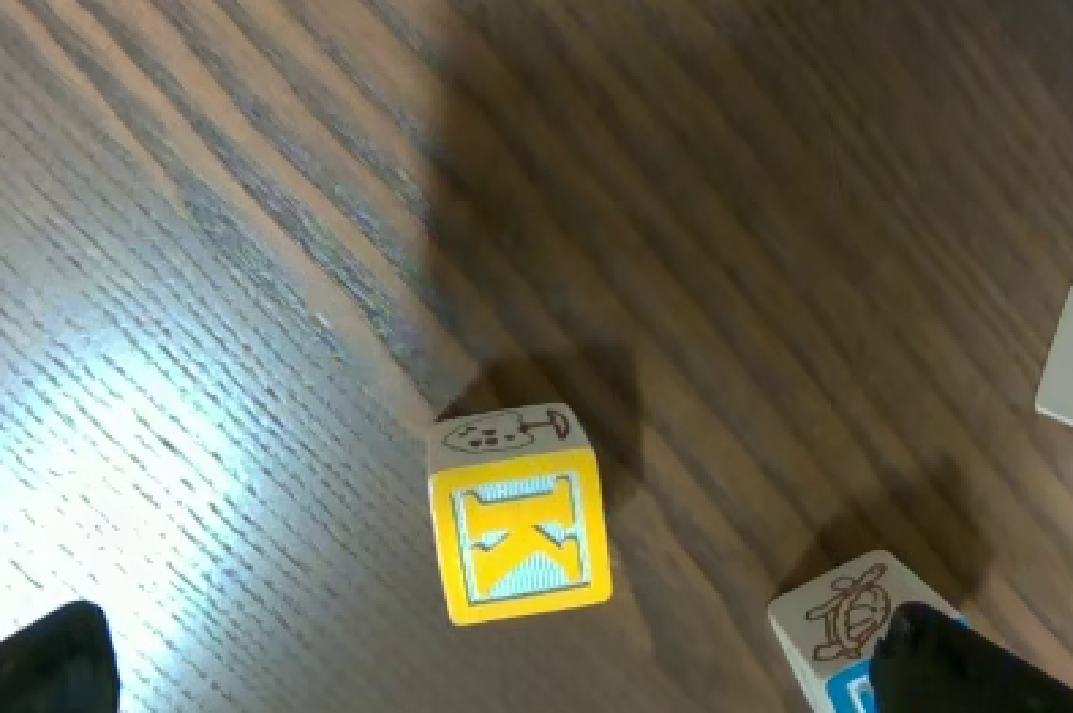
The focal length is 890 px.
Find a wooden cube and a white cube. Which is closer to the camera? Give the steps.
Wooden cube: at (516, 488), depth ~ 15.4 cm
White cube: at (829, 616), depth ~ 18.3 cm
Compare the depths: 15.4 < 18.3
Closer to the camera: wooden cube
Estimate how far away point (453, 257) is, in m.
0.175
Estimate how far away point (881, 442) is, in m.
0.190
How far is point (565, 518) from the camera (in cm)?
15.6
